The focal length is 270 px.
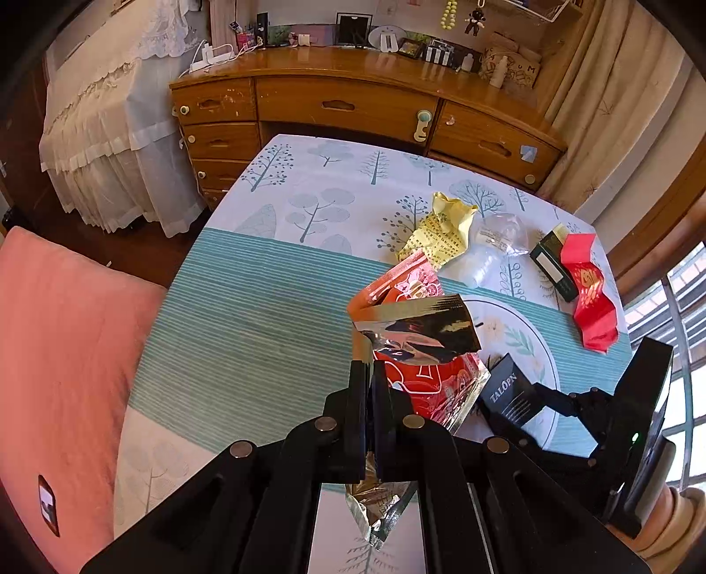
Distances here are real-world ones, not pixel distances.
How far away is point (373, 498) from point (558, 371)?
10.31 inches

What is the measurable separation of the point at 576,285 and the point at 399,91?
557 mm

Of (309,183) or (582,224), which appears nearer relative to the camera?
(309,183)

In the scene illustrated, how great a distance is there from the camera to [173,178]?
0.849m

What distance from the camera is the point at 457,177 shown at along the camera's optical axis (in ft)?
1.256

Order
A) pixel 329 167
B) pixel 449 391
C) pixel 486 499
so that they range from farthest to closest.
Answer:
pixel 329 167, pixel 449 391, pixel 486 499

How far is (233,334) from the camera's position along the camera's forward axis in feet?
0.763

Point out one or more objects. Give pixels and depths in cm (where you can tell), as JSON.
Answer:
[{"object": "dark green box", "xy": [554, 265], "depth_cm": 28.6}, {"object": "red envelope", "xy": [591, 292], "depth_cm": 26.4}, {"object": "yellow crumpled paper", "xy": [441, 230], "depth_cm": 27.8}, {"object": "clear plastic packaging", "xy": [490, 247]}, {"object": "red foil wrapper", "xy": [424, 349], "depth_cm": 13.2}, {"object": "table", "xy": [265, 309], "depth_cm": 24.7}]

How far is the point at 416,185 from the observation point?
0.358 m

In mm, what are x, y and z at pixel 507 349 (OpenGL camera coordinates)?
(150, -49, -251)

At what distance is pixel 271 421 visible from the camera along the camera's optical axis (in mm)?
201

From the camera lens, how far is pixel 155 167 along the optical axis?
74.2 centimetres

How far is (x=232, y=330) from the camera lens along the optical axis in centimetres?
23.4

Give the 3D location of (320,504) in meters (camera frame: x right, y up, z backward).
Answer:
(-0.034, -0.163, -0.172)

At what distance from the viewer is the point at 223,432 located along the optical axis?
0.191 meters

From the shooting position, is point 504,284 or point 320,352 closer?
point 320,352

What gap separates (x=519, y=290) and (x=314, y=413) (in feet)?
0.865

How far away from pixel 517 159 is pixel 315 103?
1.777 feet
